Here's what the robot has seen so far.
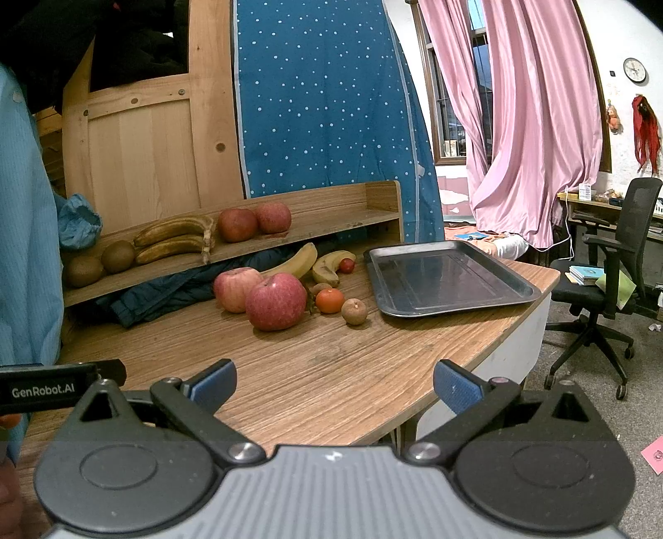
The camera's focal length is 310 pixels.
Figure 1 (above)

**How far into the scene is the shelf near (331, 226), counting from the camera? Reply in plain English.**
The shelf near (331, 226) sits 559mm from the camera.

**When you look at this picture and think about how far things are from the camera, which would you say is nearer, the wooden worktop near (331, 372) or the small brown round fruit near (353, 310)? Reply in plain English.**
Looking at the wooden worktop near (331, 372) and the small brown round fruit near (353, 310), the camera sits closer to the wooden worktop.

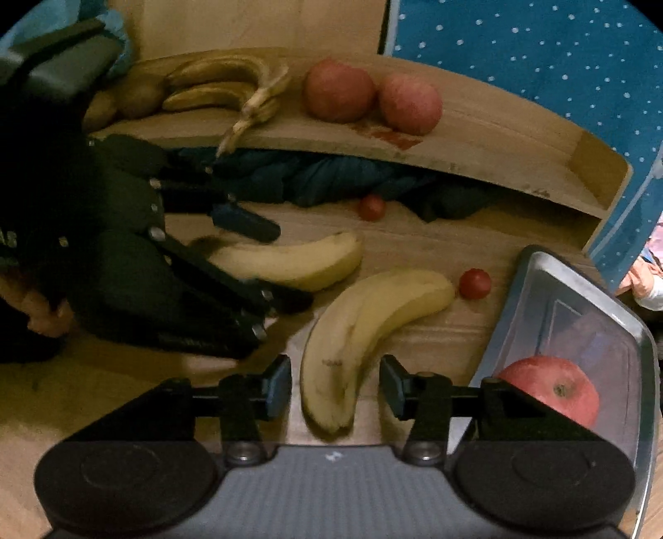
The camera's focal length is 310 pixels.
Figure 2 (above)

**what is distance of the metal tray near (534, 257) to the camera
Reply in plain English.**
The camera is separated from the metal tray near (534, 257) by 251mm.

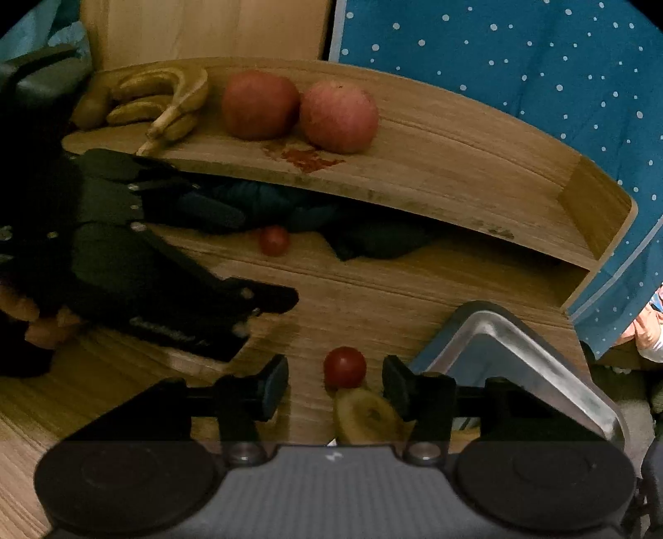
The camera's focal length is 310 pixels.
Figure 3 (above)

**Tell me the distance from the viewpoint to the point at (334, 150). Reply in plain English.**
The distance between the lens and the point at (334, 150) is 226mm.

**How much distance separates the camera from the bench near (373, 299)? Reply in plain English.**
The range from the camera to the bench near (373, 299) is 224mm.

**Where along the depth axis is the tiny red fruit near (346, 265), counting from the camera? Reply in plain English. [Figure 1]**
The depth at the tiny red fruit near (346, 265) is 490mm.

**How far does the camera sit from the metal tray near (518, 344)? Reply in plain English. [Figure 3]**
In camera coordinates, the metal tray near (518, 344) has a depth of 202mm.

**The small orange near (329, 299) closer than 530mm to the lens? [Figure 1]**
yes

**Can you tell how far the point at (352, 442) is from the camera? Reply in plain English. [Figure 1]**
The estimated depth of the point at (352, 442) from the camera is 173mm.

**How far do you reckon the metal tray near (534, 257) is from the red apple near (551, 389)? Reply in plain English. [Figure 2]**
The distance of the metal tray near (534, 257) from the red apple near (551, 389) is about 178mm.

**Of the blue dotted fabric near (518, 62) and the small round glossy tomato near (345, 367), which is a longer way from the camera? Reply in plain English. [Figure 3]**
Comparing how far the blue dotted fabric near (518, 62) and the small round glossy tomato near (345, 367) are from the camera, the farther is the blue dotted fabric.

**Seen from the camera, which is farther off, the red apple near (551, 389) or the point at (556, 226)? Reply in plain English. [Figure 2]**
As for the red apple near (551, 389) and the point at (556, 226), the farther away is the point at (556, 226).

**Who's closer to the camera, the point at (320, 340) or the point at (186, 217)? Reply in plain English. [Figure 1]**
The nearer to the camera, of the point at (320, 340) and the point at (186, 217), is the point at (320, 340).

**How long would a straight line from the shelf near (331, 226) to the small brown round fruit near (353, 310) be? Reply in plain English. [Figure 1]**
Measured point to point, the shelf near (331, 226) and the small brown round fruit near (353, 310) are 280mm apart.

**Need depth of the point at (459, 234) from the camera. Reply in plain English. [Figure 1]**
The distance from the camera to the point at (459, 234) comes out to 2029mm.

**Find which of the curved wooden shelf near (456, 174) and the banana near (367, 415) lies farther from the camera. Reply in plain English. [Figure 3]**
Ranking the curved wooden shelf near (456, 174) and the banana near (367, 415) by depth, the farther comes out as the curved wooden shelf.

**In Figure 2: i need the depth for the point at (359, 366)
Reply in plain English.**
Along the camera's viewing axis, the point at (359, 366) is 154mm out.

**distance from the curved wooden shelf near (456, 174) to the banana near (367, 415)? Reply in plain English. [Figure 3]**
The vector from the curved wooden shelf near (456, 174) to the banana near (367, 415) has a length of 215mm.

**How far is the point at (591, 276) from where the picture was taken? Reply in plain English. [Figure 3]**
The distance from the camera to the point at (591, 276) is 218mm.

